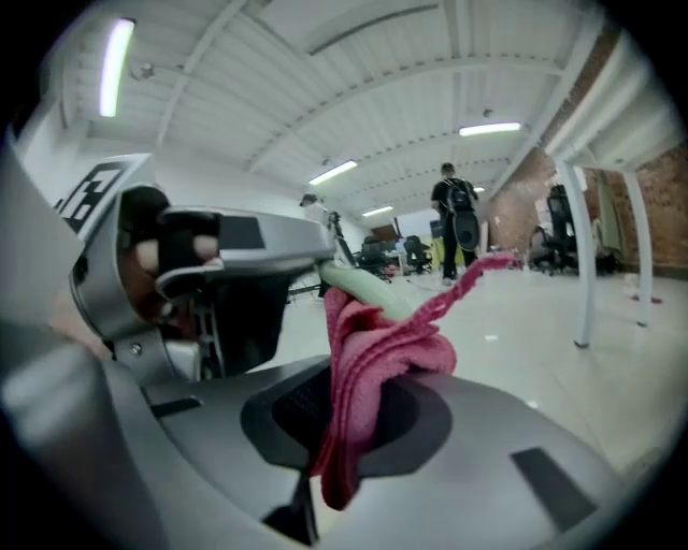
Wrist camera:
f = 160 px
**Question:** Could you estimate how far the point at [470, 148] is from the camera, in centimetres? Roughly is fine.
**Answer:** 271 centimetres.

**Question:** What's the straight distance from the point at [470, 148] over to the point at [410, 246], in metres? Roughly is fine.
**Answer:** 2.98 metres.

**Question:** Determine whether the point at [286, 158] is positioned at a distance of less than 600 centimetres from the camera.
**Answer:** Yes.

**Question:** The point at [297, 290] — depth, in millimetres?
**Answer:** 3764 millimetres.

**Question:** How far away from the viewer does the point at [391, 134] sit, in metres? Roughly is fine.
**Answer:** 2.52 metres.

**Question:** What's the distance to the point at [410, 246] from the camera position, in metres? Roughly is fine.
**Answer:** 4.35 metres.

